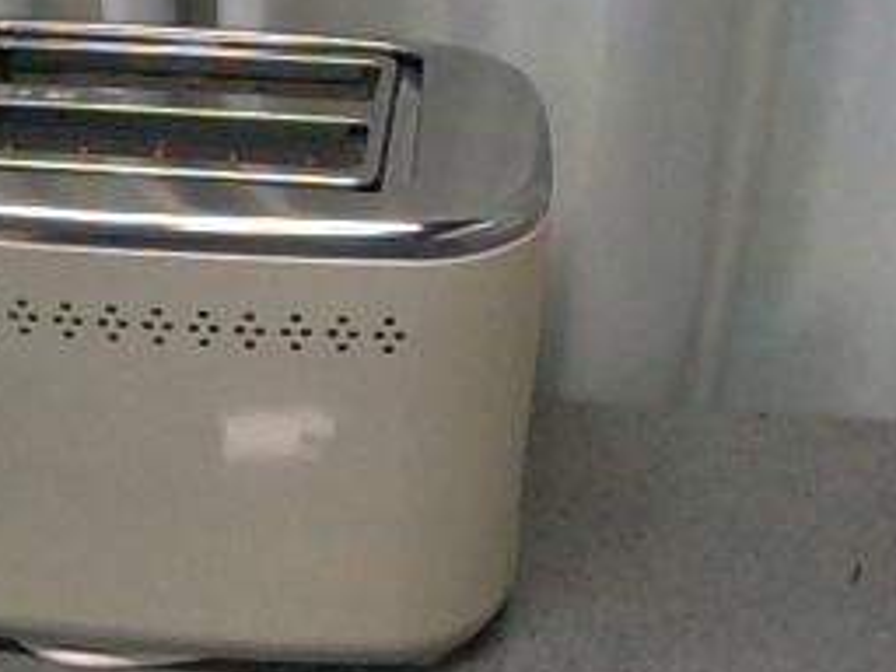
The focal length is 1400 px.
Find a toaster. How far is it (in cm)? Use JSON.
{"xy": [155, 341], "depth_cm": 40.8}
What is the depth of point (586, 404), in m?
0.629
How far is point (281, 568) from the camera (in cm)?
44.8
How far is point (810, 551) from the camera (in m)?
0.543
